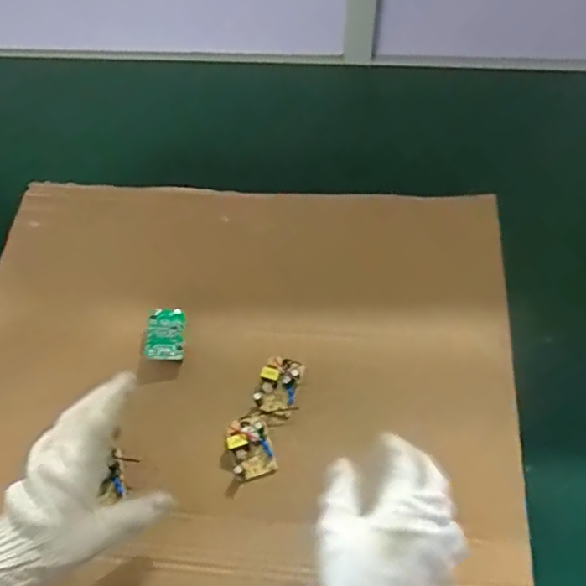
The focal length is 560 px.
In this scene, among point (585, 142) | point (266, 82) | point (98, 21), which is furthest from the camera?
point (98, 21)

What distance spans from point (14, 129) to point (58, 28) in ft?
0.748

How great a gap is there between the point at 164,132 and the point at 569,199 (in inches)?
33.31

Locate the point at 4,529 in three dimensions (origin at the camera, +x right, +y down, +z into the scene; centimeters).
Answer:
(-19.6, 16.1, 37.6)

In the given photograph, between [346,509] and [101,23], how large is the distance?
1.118 meters

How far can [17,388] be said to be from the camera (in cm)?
61.4

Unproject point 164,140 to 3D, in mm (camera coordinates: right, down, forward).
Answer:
(-282, -335, 1223)

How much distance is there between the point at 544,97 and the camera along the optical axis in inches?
29.53

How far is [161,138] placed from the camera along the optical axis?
1250 millimetres

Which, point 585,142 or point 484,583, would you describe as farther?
point 585,142

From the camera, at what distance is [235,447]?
1.529 feet

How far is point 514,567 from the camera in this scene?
16.48 inches

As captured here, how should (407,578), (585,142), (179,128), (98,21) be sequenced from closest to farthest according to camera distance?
(407,578) < (585,142) < (98,21) < (179,128)

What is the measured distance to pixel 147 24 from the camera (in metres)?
1.184

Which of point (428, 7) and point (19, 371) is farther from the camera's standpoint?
point (428, 7)

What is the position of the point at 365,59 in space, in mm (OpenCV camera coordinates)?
(110, -357, 855)

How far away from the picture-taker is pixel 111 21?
1.141 metres

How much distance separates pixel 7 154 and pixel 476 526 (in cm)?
122.6

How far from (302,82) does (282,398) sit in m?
0.522

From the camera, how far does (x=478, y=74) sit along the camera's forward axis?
800mm

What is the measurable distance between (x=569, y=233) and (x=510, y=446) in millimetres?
400

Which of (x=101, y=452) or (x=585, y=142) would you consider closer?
(x=101, y=452)

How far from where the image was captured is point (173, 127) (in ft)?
4.022
